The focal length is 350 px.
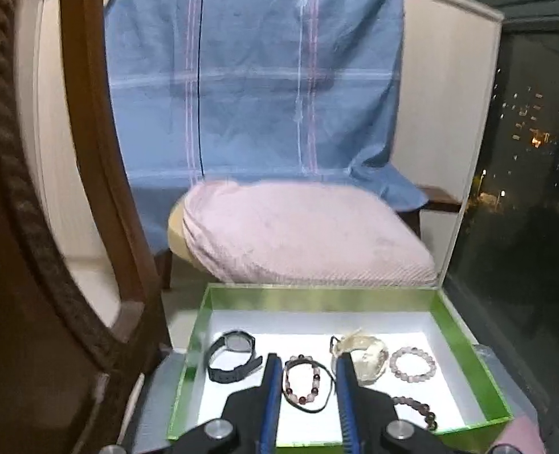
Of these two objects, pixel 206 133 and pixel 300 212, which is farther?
pixel 206 133

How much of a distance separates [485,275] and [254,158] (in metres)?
0.88

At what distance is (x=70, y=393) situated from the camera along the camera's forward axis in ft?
0.57

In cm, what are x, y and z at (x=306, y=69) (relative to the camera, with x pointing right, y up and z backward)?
(7.2, 46.6, -95.2)

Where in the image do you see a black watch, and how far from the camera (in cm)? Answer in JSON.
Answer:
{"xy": [230, 357], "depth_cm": 37.2}

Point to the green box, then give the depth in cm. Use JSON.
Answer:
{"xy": [475, 368], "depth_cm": 27.9}

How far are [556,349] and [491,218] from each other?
52.8 cm

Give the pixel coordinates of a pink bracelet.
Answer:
(413, 365)

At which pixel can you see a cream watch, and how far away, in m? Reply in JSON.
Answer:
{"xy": [364, 360], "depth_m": 0.331}

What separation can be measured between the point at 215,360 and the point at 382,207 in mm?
452

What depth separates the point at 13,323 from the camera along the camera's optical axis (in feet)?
0.47

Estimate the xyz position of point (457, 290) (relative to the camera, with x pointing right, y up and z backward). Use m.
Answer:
(0.693, -0.232, -1.220)

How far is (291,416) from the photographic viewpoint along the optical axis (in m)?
0.30

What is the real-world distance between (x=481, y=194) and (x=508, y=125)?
0.930ft

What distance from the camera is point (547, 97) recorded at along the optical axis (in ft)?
2.53

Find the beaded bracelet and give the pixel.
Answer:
[301, 388]

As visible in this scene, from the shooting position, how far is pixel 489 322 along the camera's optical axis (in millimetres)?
1003

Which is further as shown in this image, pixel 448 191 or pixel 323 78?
pixel 448 191

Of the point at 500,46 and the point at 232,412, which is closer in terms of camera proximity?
the point at 232,412

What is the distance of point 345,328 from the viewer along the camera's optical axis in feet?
1.32

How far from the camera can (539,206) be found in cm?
82.9

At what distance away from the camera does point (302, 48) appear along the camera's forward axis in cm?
92.6
